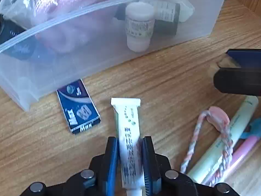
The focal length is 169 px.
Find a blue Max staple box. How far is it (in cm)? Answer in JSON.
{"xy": [78, 111], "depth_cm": 13.8}
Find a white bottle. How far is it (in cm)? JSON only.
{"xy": [138, 26], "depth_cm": 14.1}
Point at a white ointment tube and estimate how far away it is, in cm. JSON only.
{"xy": [127, 139], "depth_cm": 12.0}
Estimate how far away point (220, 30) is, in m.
0.215
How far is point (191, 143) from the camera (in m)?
0.127
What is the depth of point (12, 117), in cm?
14.2
